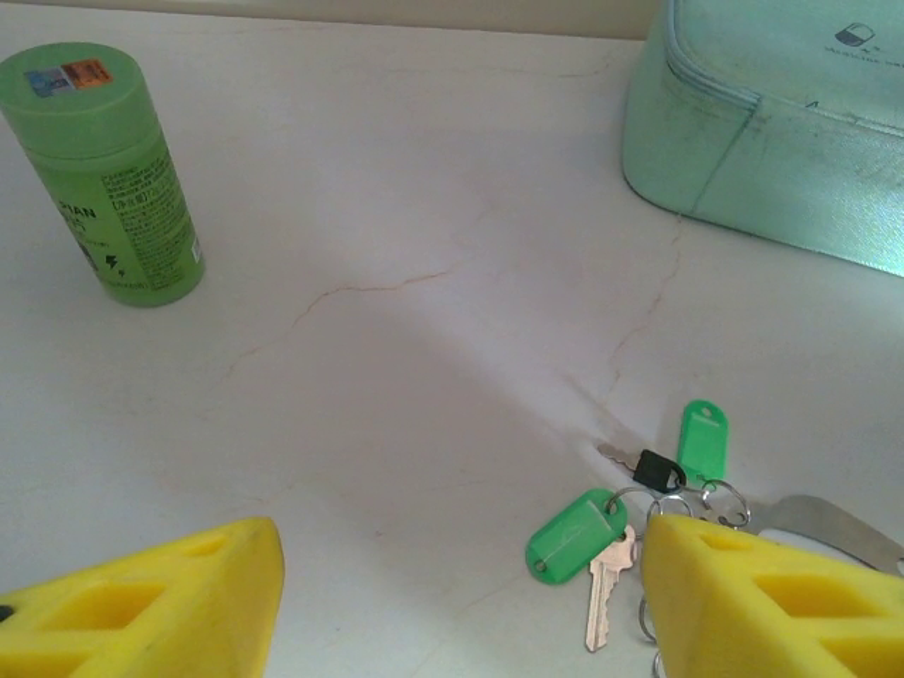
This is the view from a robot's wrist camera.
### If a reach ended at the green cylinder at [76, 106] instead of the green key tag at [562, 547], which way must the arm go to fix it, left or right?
right

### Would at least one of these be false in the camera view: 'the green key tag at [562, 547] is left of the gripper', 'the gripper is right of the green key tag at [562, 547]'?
yes

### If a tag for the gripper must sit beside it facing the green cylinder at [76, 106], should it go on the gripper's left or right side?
left

